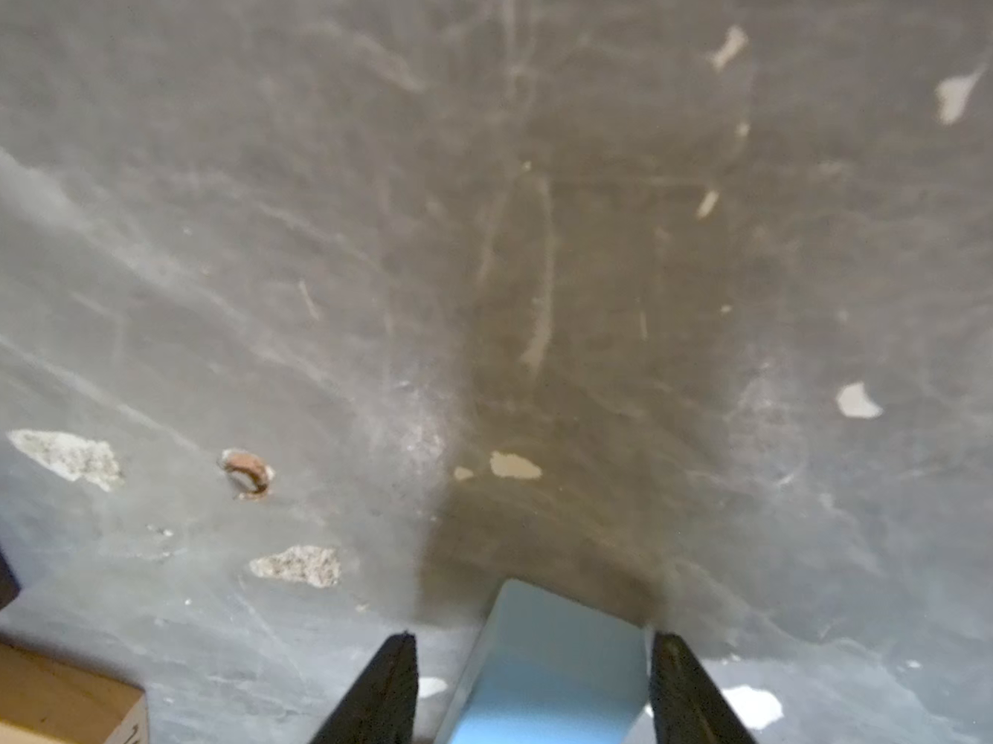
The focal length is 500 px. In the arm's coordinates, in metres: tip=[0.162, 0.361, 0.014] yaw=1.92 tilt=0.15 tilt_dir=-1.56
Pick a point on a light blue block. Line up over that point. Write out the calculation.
Light blue block: pixel (550, 697)
Where the gripper would land: (526, 663)
Gap right in the image ≈ 0.005 m
Gap up in the image ≈ 0.003 m
Image right, in the arm's axes = (cos(yaw), sin(yaw)) = (cos(1.92), sin(1.92)) = (-0.342, 0.940)
Image up, in the arm's axes = (-sin(yaw), cos(yaw)) = (-0.940, -0.342)
Move = gap right · image right + gap up · image up = 0.005 · (-0.342, 0.940) + 0.003 · (-0.940, -0.342) = (-0.005, 0.004) m
Target = tip + move = (0.162, 0.361) + (-0.005, 0.004) = (0.157, 0.365) m
Length of the move = √((-0.005)² + 0.004²) = 0.006 m
Lined up to begin with (within 0.02 m)? 0.006 < 0.02, so yes
